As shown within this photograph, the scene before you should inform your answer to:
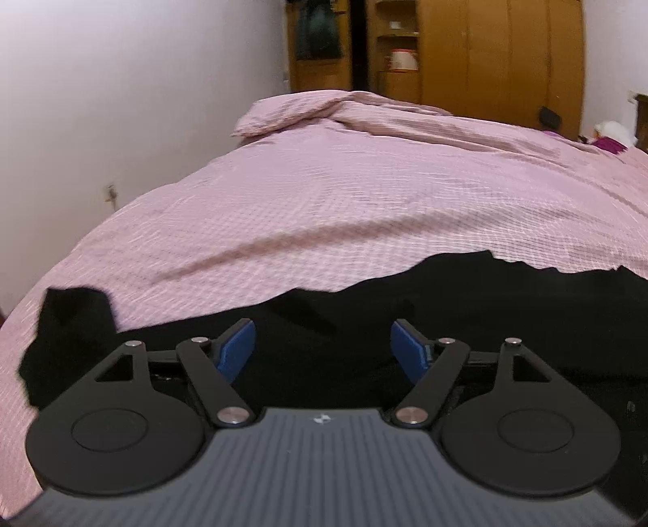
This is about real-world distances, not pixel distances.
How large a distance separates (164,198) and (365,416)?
56.8 centimetres

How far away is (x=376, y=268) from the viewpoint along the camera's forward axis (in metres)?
0.312

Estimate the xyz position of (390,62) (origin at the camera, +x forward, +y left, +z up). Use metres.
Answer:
(2.418, -0.647, 1.837)

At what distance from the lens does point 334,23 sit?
7.214ft

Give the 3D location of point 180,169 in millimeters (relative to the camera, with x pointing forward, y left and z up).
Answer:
(1751, 919, 557)

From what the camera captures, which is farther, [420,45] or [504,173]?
[420,45]

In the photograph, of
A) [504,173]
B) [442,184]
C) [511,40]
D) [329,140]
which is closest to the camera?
[442,184]

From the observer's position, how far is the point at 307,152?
0.694m

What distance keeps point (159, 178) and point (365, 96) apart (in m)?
1.298

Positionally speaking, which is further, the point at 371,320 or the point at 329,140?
the point at 329,140

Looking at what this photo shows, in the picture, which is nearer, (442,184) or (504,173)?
(442,184)

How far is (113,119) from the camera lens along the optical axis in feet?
3.821

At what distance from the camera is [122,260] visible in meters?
0.337

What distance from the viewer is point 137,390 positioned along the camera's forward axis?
0.061 metres

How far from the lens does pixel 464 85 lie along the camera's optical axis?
2088 mm

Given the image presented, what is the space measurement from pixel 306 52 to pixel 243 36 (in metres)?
0.693

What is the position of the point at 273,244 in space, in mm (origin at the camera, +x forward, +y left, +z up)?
(342, 56, 12)

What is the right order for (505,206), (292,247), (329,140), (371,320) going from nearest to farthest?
(371,320), (292,247), (505,206), (329,140)

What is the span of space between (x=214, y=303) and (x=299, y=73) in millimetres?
3284

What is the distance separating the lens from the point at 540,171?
0.618 m

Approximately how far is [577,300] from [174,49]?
84.38 inches

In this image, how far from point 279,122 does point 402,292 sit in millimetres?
807

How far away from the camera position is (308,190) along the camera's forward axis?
487 mm
